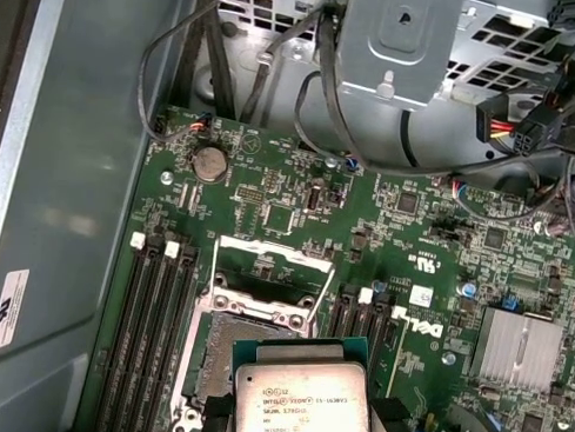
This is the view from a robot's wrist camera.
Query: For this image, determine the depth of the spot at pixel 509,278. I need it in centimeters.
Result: ~28.9cm
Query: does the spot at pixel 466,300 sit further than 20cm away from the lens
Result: yep
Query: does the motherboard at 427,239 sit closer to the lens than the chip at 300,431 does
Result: nope
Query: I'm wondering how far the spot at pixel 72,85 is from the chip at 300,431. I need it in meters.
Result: ~0.149m
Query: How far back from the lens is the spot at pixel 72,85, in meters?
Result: ~0.176m
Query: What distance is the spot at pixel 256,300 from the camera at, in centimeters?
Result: ~27.1cm
